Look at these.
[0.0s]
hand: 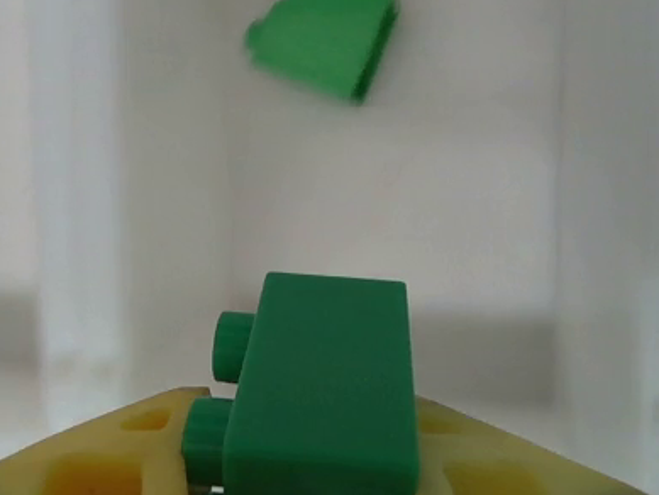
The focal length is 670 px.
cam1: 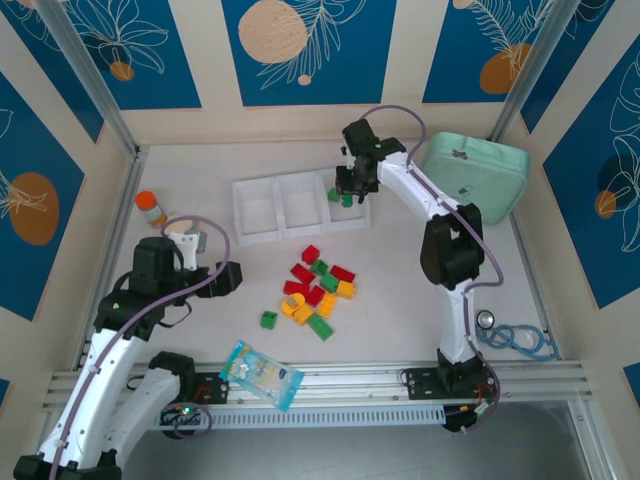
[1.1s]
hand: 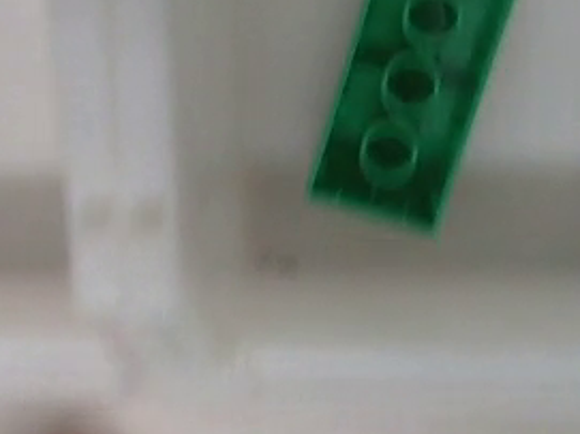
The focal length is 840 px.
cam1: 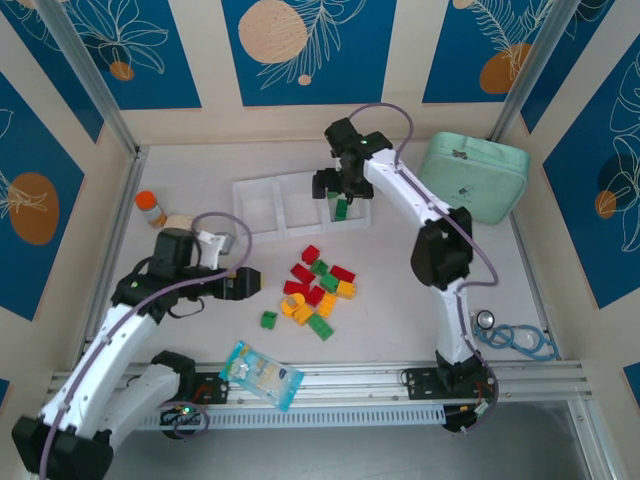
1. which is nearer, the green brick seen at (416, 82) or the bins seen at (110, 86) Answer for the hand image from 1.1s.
The bins.
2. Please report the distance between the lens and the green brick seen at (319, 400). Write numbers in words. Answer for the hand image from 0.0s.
Three inches.
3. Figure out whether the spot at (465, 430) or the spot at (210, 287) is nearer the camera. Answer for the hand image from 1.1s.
The spot at (210, 287).
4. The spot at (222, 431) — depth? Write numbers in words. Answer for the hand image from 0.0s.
Three inches.
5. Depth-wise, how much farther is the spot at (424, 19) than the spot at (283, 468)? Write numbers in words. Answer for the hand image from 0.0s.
Five inches.
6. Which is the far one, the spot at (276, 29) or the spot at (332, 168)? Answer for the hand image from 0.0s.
The spot at (332, 168).
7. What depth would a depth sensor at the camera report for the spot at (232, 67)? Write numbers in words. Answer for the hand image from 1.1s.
Eight inches.
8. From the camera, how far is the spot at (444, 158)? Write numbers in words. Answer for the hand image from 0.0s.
Eight inches.
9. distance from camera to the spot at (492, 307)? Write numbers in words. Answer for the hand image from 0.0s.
Eight inches.
